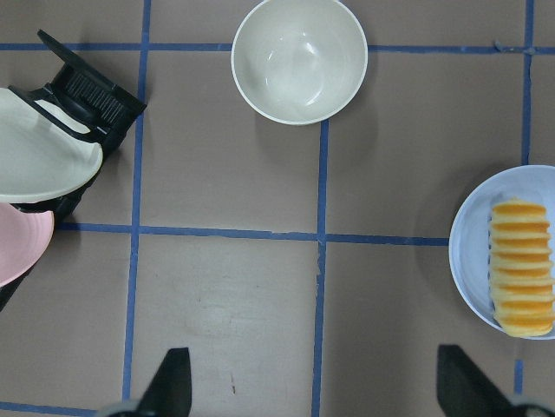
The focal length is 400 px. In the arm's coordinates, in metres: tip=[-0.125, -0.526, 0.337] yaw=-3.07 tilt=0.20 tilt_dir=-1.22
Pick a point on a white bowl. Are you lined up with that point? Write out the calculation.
White bowl: at (299, 51)
Spot straight below the gripper: (308, 277)
Gap right in the picture ≈ -0.004 m
Gap up in the picture ≈ 0.282 m
Picture right, in the arm's axes = (cos(yaw), sin(yaw)) = (cos(-3.07), sin(-3.07)) = (-0.997, -0.072)
Picture up, in the arm's axes = (-sin(yaw), cos(yaw)) = (0.072, -0.997)
Move = gap right × picture right + gap up × picture up = -0.004 × (-0.997, -0.072) + 0.282 × (0.072, -0.997) = (0.024, -0.281) m
Goal = tip + move = (-0.125, -0.526) + (0.024, -0.281) = (-0.101, -0.807) m
Distance to move = √(0.024² + (-0.281)²) = 0.282 m
Lined up (within 0.02 m)? 0.282 ≥ 0.02, so no
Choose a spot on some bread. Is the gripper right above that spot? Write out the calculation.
Bread: at (521, 281)
Spot straight below the gripper: (308, 277)
Gap right in the picture ≈ 0.230 m
Gap up in the picture ≈ -0.003 m
Picture right, in the arm's axes = (cos(yaw), sin(yaw)) = (cos(-3.07), sin(-3.07)) = (-0.997, -0.072)
Picture up, in the arm's axes = (-sin(yaw), cos(yaw)) = (0.072, -0.997)
Move = gap right × picture right + gap up × picture up = 0.230 × (-0.997, -0.072) + (-0.003) × (0.072, -0.997) = (-0.230, -0.014) m
Goal = tip + move = (-0.125, -0.526) + (-0.230, -0.014) = (-0.355, -0.540) m
Distance to move = √((-0.230)² + (-0.014)²) = 0.230 m
Lined up (within 0.02 m)? 0.230 ≥ 0.02, so no
